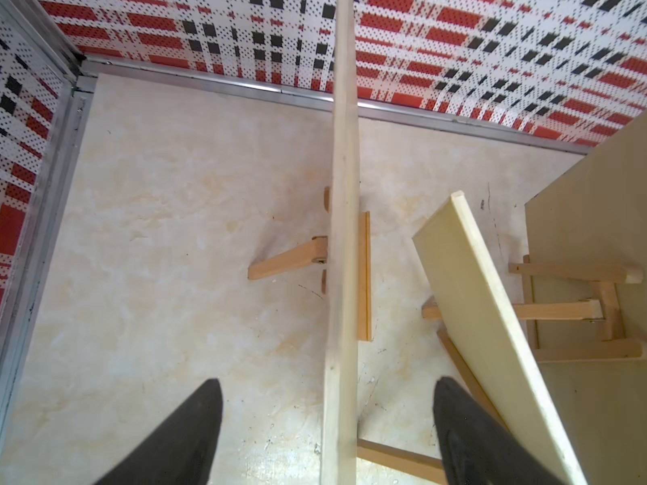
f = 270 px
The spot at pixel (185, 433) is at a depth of 7.3 centimeters.
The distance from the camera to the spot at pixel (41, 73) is 45.5 centimeters.
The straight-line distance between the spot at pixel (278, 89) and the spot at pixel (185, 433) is 57.9 centimeters.
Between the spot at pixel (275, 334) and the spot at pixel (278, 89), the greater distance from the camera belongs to the spot at pixel (278, 89).
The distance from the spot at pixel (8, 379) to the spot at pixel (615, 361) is 77.1 centimeters.
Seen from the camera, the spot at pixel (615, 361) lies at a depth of 30.3 centimeters.
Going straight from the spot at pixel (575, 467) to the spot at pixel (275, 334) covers 35.9 centimeters.
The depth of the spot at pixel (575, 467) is 14.7 centimeters.
